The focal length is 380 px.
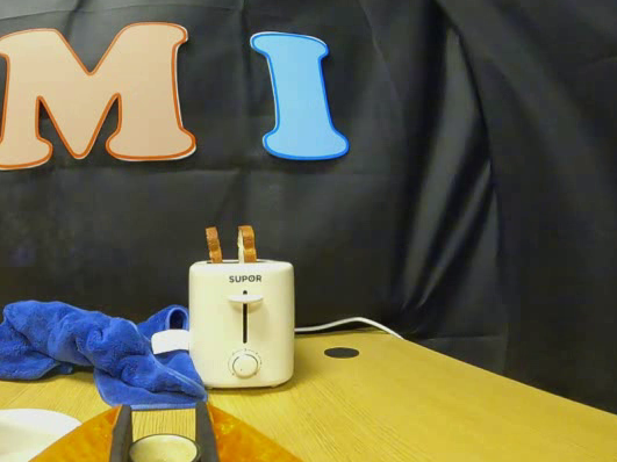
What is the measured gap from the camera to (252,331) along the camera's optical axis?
405 millimetres

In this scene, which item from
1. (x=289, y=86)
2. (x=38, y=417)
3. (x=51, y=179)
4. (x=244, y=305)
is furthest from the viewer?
(x=289, y=86)

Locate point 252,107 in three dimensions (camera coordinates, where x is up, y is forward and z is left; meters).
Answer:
(0.262, 0.663, 0.090)

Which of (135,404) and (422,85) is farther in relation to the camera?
(422,85)

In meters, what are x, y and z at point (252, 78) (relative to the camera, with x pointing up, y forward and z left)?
(0.335, 0.667, 0.086)

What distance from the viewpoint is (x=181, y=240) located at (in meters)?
0.61

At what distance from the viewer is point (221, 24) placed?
65.5cm

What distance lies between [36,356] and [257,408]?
0.30m

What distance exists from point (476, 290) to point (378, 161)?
35.4 centimetres

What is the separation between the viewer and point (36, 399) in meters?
0.29

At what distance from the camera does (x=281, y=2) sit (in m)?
0.71

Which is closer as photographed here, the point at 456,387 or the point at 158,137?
the point at 456,387

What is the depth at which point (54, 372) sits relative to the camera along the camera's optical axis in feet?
1.23

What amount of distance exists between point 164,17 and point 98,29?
0.456 ft

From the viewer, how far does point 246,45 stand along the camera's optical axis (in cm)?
67.0

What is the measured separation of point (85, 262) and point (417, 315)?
0.65m

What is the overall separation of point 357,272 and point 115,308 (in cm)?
45.3

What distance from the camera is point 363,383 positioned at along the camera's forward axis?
17.45 inches

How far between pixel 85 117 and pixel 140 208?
8.58 inches

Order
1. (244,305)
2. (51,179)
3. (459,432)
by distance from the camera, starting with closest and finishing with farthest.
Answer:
(459,432) < (244,305) < (51,179)

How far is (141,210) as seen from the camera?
586 millimetres

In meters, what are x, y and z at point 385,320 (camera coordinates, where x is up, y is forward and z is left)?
(-0.197, 0.730, -0.164)
